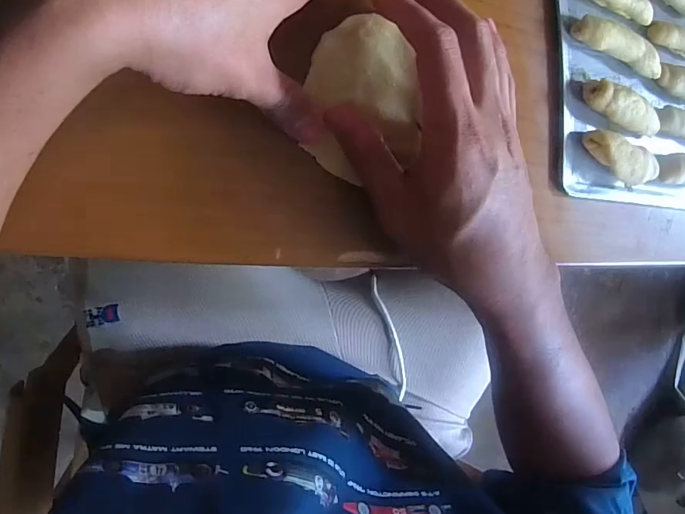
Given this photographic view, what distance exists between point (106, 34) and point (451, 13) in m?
0.162

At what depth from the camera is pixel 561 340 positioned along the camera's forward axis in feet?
0.847

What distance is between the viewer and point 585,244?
33.7 centimetres

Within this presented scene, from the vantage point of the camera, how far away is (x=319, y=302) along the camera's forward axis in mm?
499

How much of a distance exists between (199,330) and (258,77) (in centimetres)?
29.8

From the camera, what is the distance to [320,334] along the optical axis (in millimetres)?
480

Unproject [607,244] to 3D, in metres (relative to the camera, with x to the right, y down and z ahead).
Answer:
(0.216, -0.007, 0.345)

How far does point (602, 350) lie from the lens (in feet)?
4.856

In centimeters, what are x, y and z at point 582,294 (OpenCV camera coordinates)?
(76.5, 12.6, 138.0)

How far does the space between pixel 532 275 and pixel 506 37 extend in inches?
6.62

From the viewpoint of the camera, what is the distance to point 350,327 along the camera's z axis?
497mm

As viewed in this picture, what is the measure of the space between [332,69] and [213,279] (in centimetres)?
28.3

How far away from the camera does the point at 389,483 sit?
0.321 meters

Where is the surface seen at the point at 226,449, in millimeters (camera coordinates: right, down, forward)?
(-62, 107, 243)

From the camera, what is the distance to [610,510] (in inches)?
10.99

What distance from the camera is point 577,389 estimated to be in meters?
0.285
